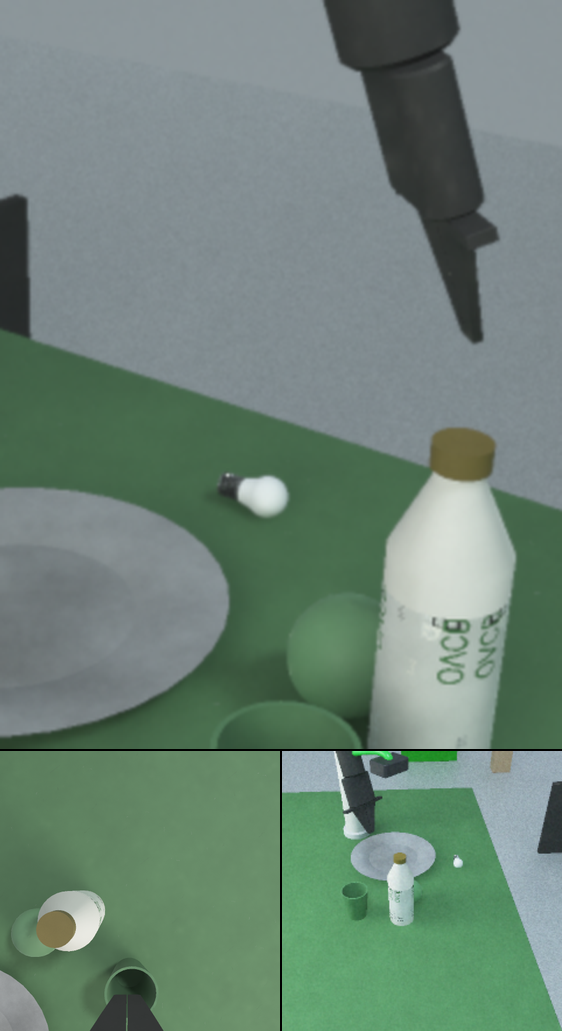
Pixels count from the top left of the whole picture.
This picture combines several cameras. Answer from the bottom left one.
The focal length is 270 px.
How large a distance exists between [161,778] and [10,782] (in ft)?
0.745

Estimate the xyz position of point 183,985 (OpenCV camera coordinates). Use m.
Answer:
(0.067, 0.146, 0.425)

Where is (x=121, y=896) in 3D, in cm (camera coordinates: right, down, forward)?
(-2.8, 0.8, 41.7)

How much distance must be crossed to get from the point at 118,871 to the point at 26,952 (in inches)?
6.70

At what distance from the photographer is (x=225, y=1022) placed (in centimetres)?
43.1

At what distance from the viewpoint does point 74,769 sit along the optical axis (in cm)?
41.0

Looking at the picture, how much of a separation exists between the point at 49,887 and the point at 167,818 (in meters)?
0.209

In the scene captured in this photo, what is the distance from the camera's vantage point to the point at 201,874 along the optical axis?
16.78 inches

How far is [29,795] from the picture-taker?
405mm

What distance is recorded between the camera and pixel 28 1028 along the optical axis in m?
0.397

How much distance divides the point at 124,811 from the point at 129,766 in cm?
6.9

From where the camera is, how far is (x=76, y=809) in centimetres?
41.1

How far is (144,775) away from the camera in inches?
16.47

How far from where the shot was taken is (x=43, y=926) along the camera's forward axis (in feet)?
0.722
